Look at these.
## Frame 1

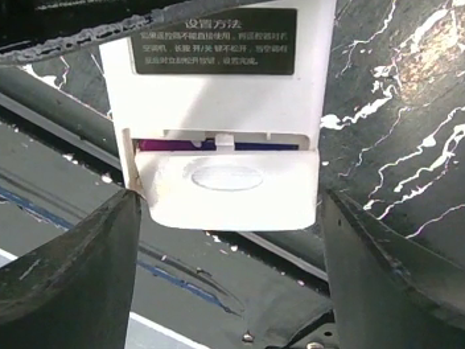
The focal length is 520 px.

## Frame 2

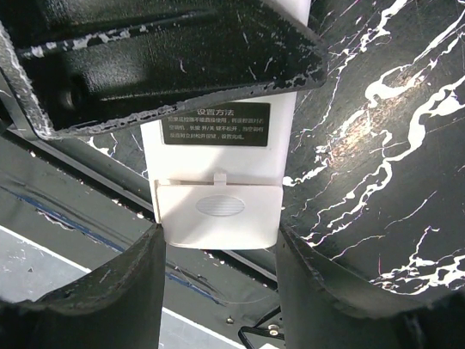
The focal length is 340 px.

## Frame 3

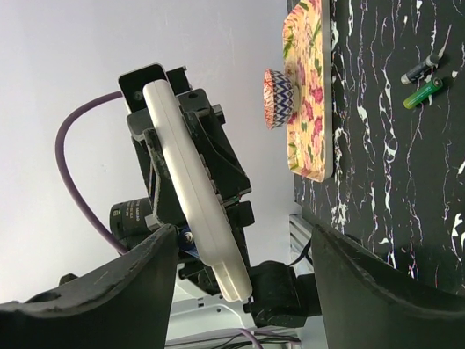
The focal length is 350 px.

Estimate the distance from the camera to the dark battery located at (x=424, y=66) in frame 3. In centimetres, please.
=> Around 29.0 centimeters
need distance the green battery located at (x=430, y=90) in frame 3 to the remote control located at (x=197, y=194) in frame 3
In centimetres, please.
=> Around 23.4 centimeters
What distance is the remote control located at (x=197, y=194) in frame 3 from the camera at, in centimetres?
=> Around 16.6 centimeters
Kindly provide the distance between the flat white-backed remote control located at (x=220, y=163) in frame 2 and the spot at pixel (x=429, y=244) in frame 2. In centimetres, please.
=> Around 27.4 centimeters
